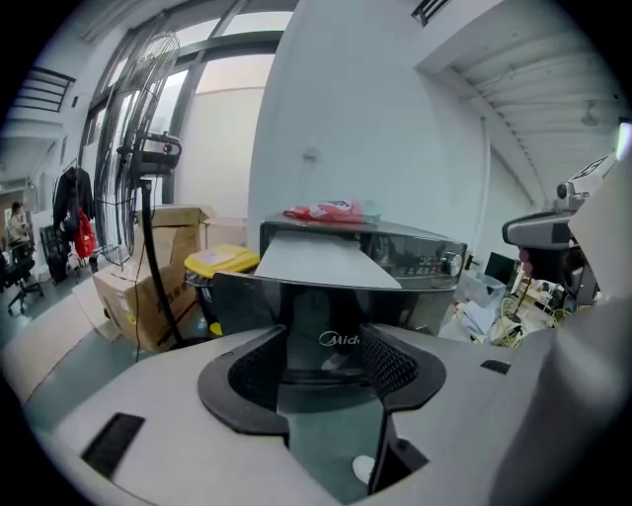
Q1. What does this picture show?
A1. A fisheye view from a gripper facing a black microwave with its door open, in a white-walled workspace with cardboard boxes, a large standing fan and a yellow-lidded bin.

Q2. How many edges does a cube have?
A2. Twelve

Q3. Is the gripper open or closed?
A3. Open

Q4. If I'm looking through this camera, how far away is the yellow bin @ (222, 261), in inches?
A4. 27.8

